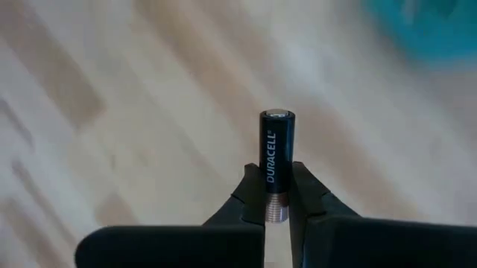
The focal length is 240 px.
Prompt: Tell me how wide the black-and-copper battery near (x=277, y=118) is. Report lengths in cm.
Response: About 1.3 cm, judging by the image.

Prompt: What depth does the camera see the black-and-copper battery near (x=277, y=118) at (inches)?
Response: About 3.6 in.

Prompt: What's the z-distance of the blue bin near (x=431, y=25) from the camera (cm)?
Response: Close to 20.9 cm.

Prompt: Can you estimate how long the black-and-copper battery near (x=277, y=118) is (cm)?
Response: Around 4.2 cm, longest side.

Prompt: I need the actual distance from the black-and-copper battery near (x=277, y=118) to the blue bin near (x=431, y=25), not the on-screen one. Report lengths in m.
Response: I get 0.212 m.

